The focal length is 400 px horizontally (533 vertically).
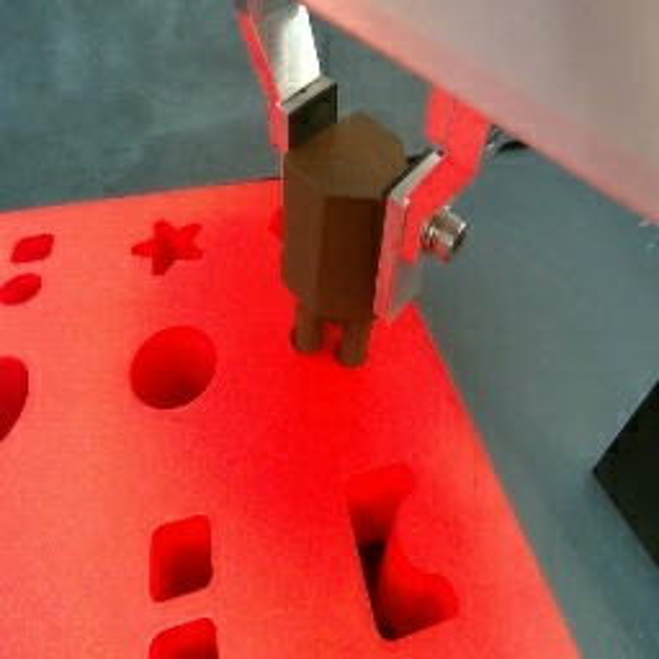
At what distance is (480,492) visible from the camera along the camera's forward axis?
14.2 cm

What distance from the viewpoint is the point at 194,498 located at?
0.136 m

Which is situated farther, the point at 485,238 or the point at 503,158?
the point at 503,158

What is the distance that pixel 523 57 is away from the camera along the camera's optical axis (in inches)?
2.63

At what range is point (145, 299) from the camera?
0.616 ft

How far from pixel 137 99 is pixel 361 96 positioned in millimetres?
194

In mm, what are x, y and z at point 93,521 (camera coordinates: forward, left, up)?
(130, 74, -46)

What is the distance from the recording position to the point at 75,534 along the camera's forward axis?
0.128 metres

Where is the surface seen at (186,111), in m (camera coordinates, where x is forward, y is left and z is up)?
(0.315, 0.106, 0.130)

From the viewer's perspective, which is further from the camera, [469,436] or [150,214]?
[150,214]

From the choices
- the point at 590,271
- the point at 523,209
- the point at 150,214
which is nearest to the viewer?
the point at 150,214

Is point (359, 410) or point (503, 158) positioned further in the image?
point (503, 158)

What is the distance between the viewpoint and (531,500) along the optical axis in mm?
196

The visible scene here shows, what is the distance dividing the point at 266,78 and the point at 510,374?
19.1 centimetres

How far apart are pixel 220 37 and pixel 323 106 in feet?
0.774

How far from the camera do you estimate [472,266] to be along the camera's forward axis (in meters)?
0.296

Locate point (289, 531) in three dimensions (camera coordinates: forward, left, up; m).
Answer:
(0.132, 0.011, -0.049)

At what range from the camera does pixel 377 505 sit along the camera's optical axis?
156 mm

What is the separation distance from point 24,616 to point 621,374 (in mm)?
301

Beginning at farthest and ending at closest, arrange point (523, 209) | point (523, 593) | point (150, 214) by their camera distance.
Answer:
point (523, 209), point (150, 214), point (523, 593)

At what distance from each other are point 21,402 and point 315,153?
0.501ft

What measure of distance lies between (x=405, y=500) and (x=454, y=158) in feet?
0.282

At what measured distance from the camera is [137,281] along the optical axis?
0.637 feet
